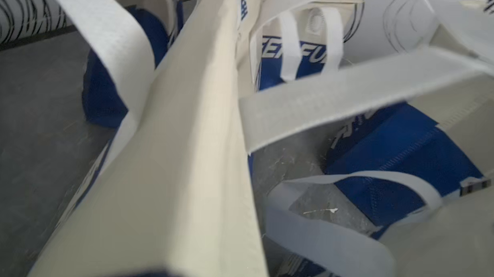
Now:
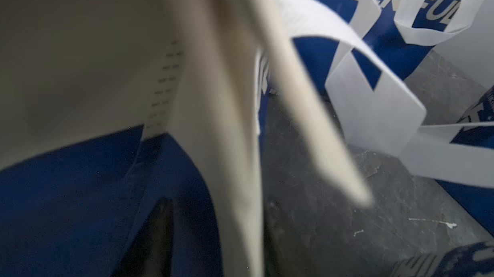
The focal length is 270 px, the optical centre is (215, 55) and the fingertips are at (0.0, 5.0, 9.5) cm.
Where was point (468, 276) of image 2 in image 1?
out of view
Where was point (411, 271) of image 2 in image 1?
[287, 269]
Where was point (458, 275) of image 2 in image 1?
[302, 276]
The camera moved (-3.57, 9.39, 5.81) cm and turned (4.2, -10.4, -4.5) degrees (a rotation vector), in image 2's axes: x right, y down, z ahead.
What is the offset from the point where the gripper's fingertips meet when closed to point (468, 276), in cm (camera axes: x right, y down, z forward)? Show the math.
Match in image 1: out of view, so can't triangulate
Depth ≈ 14.8 cm
Right of the camera ≈ 14.0 cm
Down from the camera ≈ 11.4 cm
Offset = (right, down, depth) − fingertips = (14.0, 11.4, 14.8) − (0.0, 5.0, 9.5) = (14.0, 6.4, 5.3) cm
Would the fingertips close on that exact spot? no
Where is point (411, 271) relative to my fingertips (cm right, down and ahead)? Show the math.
Match in image 1: (287, 269)
Lens distortion: small
With the camera's turn undone = (287, 269) rotated by (-4.2, 10.4, 4.5) degrees = (329, 327)
Parallax in x = 329 − 411 = -82 px
Pixels from centre = 329 − 215 = 114 px
Depth = (focal length × move right − pixels from centre × move ahead) ÷ parallax = (270 × (-3.57) − 114 × 5.81) ÷ (-82) = (-963.9 − 662.34) ÷ (-82) = -1626.24 ÷ (-82) = 19.8 cm
Right of the camera ≈ 14.4 cm
Down from the camera ≈ 15.0 cm
Offset = (right, down, depth) − fingertips = (14.4, 15.0, 19.8) − (0.0, 5.0, 9.5) = (14.4, 10.0, 10.3) cm
Would the fingertips close on that exact spot? no
